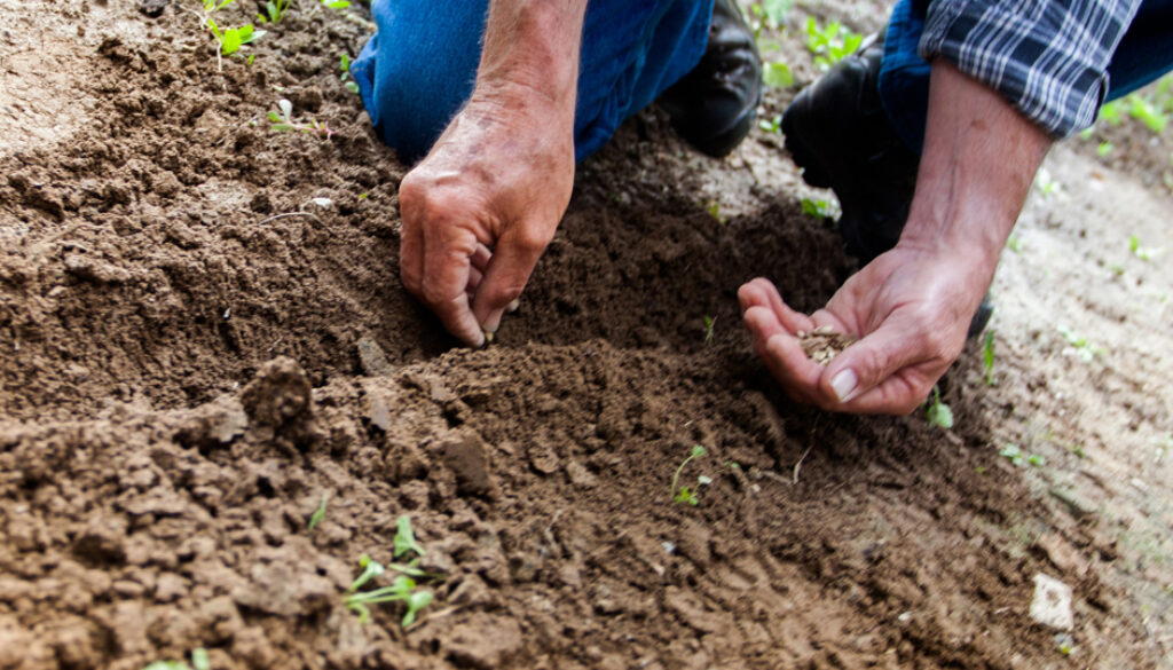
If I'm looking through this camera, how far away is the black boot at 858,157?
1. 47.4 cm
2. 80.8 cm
2. 80.8 cm
